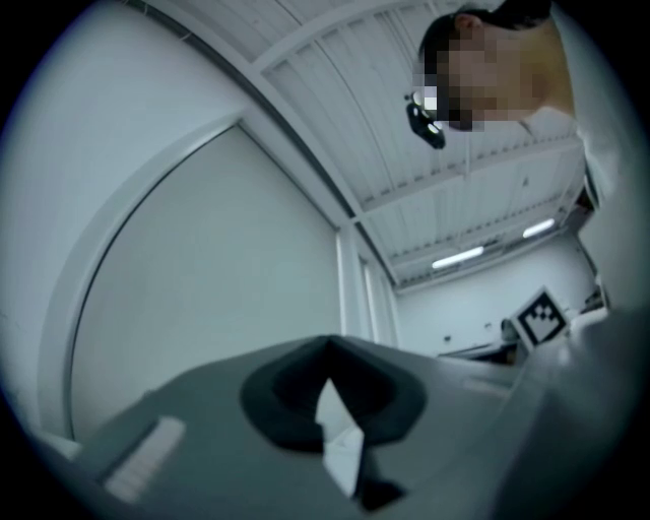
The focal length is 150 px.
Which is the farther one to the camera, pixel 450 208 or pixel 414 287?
pixel 414 287

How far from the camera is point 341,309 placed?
1322 mm

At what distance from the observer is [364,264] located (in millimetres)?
2451

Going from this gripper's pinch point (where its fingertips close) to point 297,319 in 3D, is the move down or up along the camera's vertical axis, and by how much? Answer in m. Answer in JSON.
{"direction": "down", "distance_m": 0.287}

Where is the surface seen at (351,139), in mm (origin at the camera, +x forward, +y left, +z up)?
(1244, -258, 1157)

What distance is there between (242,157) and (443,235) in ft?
10.289

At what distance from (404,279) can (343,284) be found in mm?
3108

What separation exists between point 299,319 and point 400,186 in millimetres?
1837

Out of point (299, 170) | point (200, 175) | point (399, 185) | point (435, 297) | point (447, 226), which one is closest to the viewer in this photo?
point (200, 175)

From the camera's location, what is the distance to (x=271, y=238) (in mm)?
861

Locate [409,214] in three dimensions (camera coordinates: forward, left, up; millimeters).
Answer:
(2032, -1239, 658)

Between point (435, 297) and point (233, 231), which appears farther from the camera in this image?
point (435, 297)

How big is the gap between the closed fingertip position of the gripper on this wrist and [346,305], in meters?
1.290

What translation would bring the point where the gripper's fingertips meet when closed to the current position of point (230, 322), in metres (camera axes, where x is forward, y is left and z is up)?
(0.397, 0.370, -0.187)

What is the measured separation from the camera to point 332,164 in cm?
128.9

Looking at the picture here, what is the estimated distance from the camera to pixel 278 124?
3.289 feet

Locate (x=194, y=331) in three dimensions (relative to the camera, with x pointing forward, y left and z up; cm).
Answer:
(38.4, 42.6, -23.6)

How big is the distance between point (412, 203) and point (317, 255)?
1583mm

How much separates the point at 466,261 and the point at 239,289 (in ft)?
14.748

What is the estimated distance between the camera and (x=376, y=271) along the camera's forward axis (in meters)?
2.405

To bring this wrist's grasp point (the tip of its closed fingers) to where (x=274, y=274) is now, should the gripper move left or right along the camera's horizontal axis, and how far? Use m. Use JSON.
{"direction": "left", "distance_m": 0.278}

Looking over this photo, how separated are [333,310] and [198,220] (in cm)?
107.2

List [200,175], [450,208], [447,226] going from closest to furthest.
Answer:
[200,175] → [450,208] → [447,226]

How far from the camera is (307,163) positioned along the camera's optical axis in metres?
1.238

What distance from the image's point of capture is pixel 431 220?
83.40 inches

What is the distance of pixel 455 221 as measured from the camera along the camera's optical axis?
6.923ft

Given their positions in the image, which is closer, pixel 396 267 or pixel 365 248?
pixel 365 248
